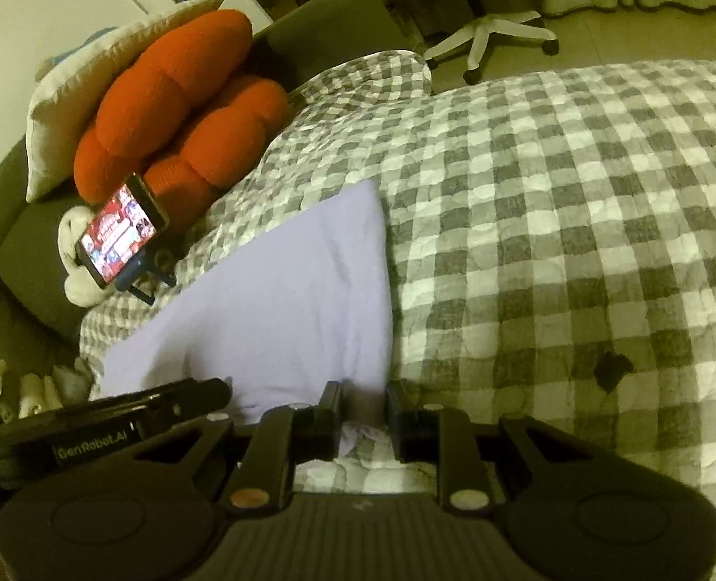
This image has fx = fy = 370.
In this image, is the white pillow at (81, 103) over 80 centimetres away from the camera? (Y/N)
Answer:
N
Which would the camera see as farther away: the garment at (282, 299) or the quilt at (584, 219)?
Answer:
the garment
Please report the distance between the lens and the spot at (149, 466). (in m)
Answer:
approx. 0.059 metres
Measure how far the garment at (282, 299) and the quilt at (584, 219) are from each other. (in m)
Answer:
approx. 0.181 metres
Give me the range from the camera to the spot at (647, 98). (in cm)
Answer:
approx. 17.3 centimetres
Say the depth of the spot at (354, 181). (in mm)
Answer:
approx. 289 millimetres
